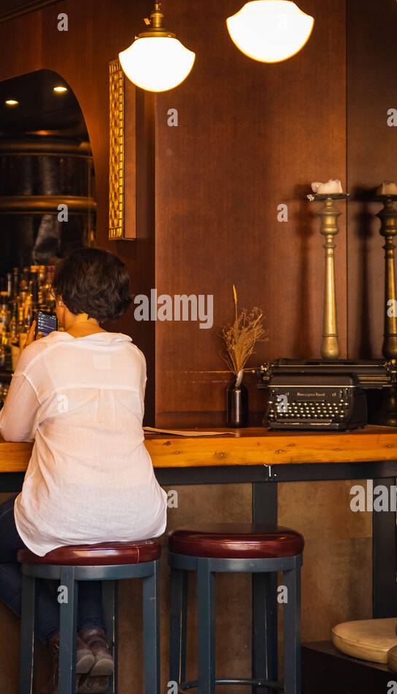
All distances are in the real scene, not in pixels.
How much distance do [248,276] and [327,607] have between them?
136cm

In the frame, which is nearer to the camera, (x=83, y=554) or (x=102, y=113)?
(x=83, y=554)

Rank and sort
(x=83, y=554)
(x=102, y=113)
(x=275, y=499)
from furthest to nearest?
(x=102, y=113) → (x=275, y=499) → (x=83, y=554)

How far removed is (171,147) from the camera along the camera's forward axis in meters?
4.85

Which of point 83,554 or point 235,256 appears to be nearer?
point 83,554

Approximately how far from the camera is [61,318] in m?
3.69

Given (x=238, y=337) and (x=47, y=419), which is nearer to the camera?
(x=47, y=419)

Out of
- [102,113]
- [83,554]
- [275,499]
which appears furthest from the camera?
[102,113]

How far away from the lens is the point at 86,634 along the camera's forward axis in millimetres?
3593

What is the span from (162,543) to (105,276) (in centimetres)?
104

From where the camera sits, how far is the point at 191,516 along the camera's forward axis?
13.8 feet

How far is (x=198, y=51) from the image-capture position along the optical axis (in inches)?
193

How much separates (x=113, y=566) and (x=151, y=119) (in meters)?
2.11

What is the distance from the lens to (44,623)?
362 cm

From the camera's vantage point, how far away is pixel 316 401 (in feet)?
14.6

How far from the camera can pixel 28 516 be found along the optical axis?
3382 millimetres

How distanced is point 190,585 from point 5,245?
3669 millimetres

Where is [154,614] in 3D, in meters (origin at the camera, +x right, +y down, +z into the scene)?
(-0.12, 0.73, 3.43)

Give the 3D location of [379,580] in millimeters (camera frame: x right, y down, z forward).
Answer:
(639, 822, 4461)

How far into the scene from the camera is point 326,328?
4936 millimetres

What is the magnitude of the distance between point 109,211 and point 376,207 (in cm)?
109

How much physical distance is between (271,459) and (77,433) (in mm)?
1025

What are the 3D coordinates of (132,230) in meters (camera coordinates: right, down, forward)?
(-0.26, -0.46, 4.94)
